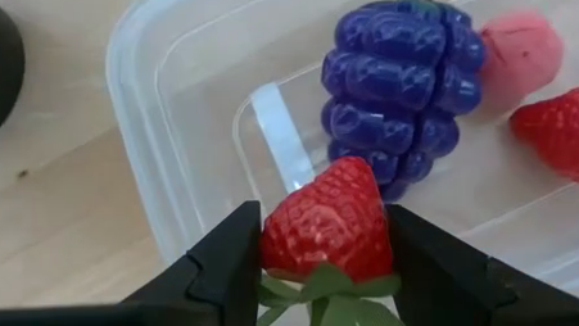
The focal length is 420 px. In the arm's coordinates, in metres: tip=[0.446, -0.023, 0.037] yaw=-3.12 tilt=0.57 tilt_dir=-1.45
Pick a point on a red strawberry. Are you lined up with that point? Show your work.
Red strawberry: at (326, 225)
Spot straight below the gripper: (330, 226)
Error right in the picture ≈ -0.001 m
Error up in the picture ≈ -0.001 m
Picture right, in the arm's axes = (cos(yaw), sin(yaw)) = (cos(-3.12), sin(-3.12)) = (-1.000, -0.022)
Picture up, in the arm's axes = (-sin(yaw), cos(yaw)) = (0.022, -1.000)
Move = error right × picture right + error up × picture up = -0.001 × (-1.000, -0.022) + (-0.001) × (0.022, -1.000) = (0.001, 0.001) m
New position = tip + move = (0.446, -0.023) + (0.001, 0.001) = (0.447, -0.022) m
Length of the move = √(0.001² + 0.001²) = 0.001 m
Lined up (within 0.02 m)? 0.001 < 0.02, so yes
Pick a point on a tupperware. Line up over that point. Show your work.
Tupperware: at (155, 170)
Spot straight below the gripper: (330, 226)
Error right in the picture ≈ -0.066 m
Error up in the picture ≈ 0.024 m
Picture right, in the arm's axes = (cos(yaw), sin(yaw)) = (cos(-3.12), sin(-3.12)) = (-1.000, -0.022)
Picture up, in the arm's axes = (-sin(yaw), cos(yaw)) = (0.022, -1.000)
Move = error right × picture right + error up × picture up = -0.066 × (-1.000, -0.022) + 0.024 × (0.022, -1.000) = (0.067, -0.023) m
New position = tip + move = (0.446, -0.023) + (0.067, -0.023) = (0.513, -0.046) m
Length of the move = √(0.067² + (-0.023)²) = 0.071 m
Lined up already (within 0.02 m)? 0.071 ≥ 0.02, so no
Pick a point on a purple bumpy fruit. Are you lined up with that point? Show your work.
Purple bumpy fruit: at (399, 81)
Spot straight below the gripper: (330, 226)
Error right in the picture ≈ 0.020 m
Error up in the picture ≈ 0.039 m
Picture right, in the arm's axes = (cos(yaw), sin(yaw)) = (cos(-3.12), sin(-3.12)) = (-1.000, -0.022)
Picture up, in the arm's axes = (-sin(yaw), cos(yaw)) = (0.022, -1.000)
Move = error right × picture right + error up × picture up = 0.020 × (-1.000, -0.022) + 0.039 × (0.022, -1.000) = (-0.019, -0.039) m
New position = tip + move = (0.446, -0.023) + (-0.019, -0.039) = (0.427, -0.062) m
Length of the move = √((-0.019)² + (-0.039)²) = 0.043 m
Lined up (within 0.02 m)? 0.043 ≥ 0.02, so no
